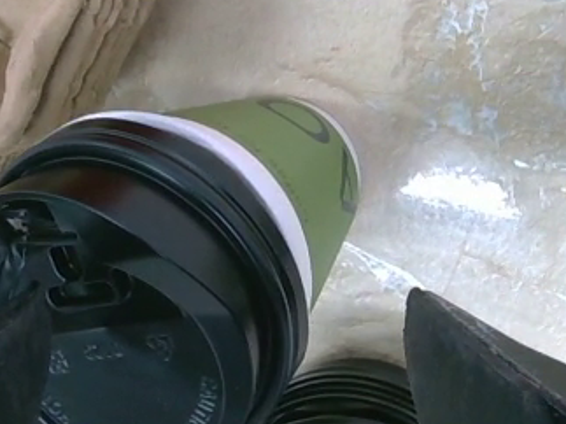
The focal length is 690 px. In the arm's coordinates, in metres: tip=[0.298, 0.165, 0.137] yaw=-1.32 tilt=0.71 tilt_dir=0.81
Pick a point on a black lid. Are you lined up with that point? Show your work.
Black lid: pixel (165, 263)
Going straight down, the gripper lands at: (224, 305)
Error right in the picture: about -0.006 m
Error up in the picture: about 0.014 m
Picture right, in the arm's axes = (cos(yaw), sin(yaw)) = (cos(-1.32), sin(-1.32)) = (0.248, -0.969)
Picture up, in the arm's axes = (-sin(yaw), cos(yaw)) = (0.969, 0.248)
Move = error right * picture right + error up * picture up = -0.006 * (0.248, -0.969) + 0.014 * (0.969, 0.248) = (0.012, 0.009) m
New position = tip + move = (0.298, 0.165) + (0.012, 0.009) = (0.310, 0.174) m
Length of the move = sqrt(0.012^2 + 0.009^2) = 0.015 m
Lined up (within 0.02 m)? 0.015 < 0.02, so yes
